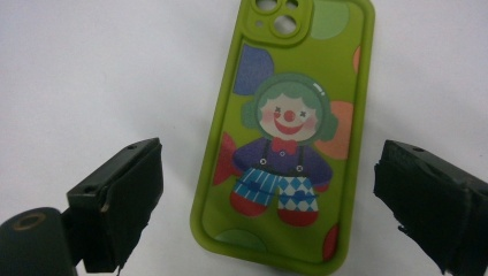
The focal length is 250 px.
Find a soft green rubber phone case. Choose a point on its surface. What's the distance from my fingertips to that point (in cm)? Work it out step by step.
Where the fingertips would meet: at (263, 152), depth ≈ 11.2 cm
Soft green rubber phone case: at (272, 212), depth ≈ 12.0 cm
Forward = object depth − fingertip depth = 12.0 − 11.2 = 0.8 cm
Right of the fingertips ≈ 0.5 cm
Down from the fingertips ≈ 2.9 cm
Distance = √(forward² + right² + down²) = √(0.8² + 0.5² + 2.9²) = 3.0 cm
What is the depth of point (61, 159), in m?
0.145
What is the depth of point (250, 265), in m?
0.125
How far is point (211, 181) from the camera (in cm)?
12.5
